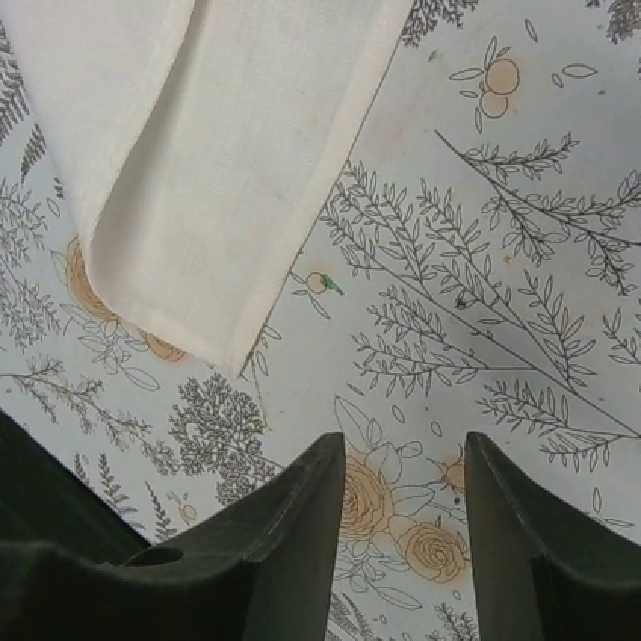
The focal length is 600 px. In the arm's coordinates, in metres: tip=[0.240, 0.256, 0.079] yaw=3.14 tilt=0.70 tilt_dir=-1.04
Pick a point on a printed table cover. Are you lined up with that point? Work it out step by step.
Printed table cover: pixel (597, 242)
Where the gripper would land if lowered straight down: (478, 376)
Gap right in the image ≈ 0.037 m
Gap up in the image ≈ 0.047 m
Image right, in the arm's axes = (cos(yaw), sin(yaw)) = (cos(3.14), sin(3.14)) = (-1.000, 0.002)
Image up, in the arm's axes = (-sin(yaw), cos(yaw)) = (-0.002, -1.000)
Move = gap right * image right + gap up * image up = 0.037 * (-1.000, 0.002) + 0.047 * (-0.002, -1.000) = (-0.037, -0.047) m
Goal = tip + move = (0.240, 0.256) + (-0.037, -0.047) = (0.203, 0.209) m
Distance to move = sqrt((-0.037)^2 + (-0.047)^2) = 0.060 m
Lined up (within 0.02 m)? 0.060 >= 0.02, so no
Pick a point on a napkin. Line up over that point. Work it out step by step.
Napkin: pixel (201, 120)
Where the gripper would land if lowered straight down: (478, 376)
Gap right in the image ≈ -0.106 m
Gap up in the image ≈ 0.088 m
Image right, in the arm's axes = (cos(yaw), sin(yaw)) = (cos(3.14), sin(3.14)) = (-1.000, 0.002)
Image up, in the arm's axes = (-sin(yaw), cos(yaw)) = (-0.002, -1.000)
Move = gap right * image right + gap up * image up = -0.106 * (-1.000, 0.002) + 0.088 * (-0.002, -1.000) = (0.106, -0.088) m
Goal = tip + move = (0.240, 0.256) + (0.106, -0.088) = (0.346, 0.168) m
Distance to move = sqrt(0.106^2 + (-0.088)^2) = 0.138 m
Lined up before the move (within 0.02 m)? 0.138 >= 0.02, so no
